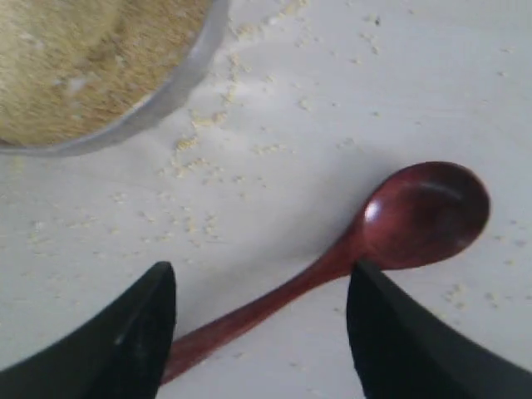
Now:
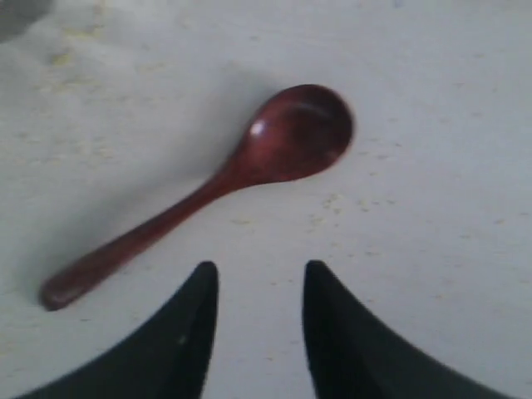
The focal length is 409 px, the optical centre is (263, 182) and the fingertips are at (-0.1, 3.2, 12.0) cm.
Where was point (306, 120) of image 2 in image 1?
[430, 202]
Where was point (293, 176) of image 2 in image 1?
[409, 264]
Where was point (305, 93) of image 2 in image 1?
[431, 171]
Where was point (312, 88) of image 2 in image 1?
[440, 166]
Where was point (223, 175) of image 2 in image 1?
[330, 259]
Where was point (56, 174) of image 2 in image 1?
[166, 252]
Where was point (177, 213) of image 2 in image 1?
[277, 298]
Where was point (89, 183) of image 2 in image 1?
[194, 262]
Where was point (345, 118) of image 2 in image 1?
[479, 200]
